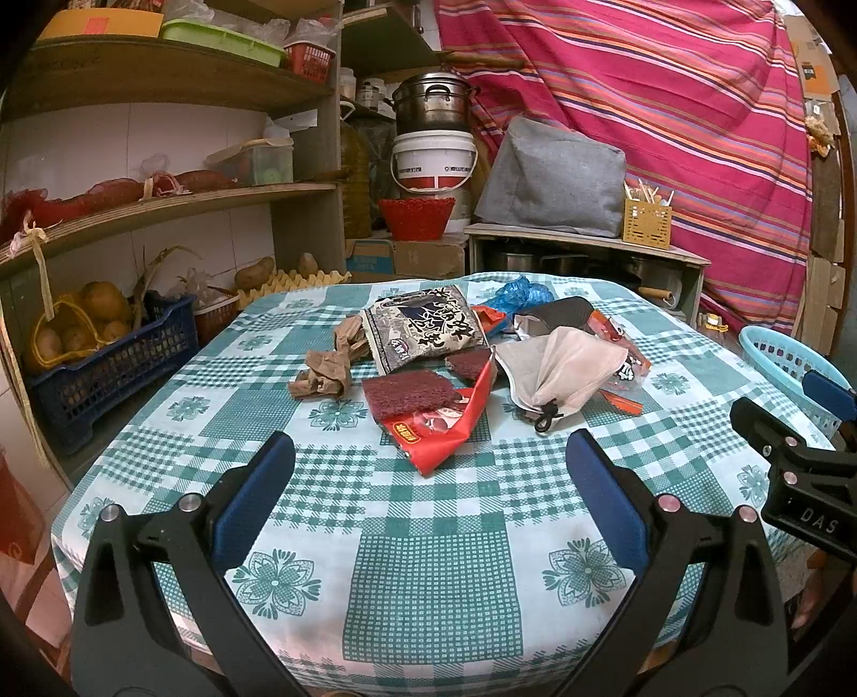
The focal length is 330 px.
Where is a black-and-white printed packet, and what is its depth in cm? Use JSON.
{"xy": [422, 327], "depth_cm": 33.3}
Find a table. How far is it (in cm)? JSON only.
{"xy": [428, 590], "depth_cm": 12.5}
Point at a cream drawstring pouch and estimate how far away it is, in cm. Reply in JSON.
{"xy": [557, 369], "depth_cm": 23.3}
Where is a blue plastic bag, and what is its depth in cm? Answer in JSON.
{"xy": [522, 292], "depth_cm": 38.8}
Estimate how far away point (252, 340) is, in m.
0.400
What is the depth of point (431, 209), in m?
0.894
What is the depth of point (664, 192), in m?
0.923
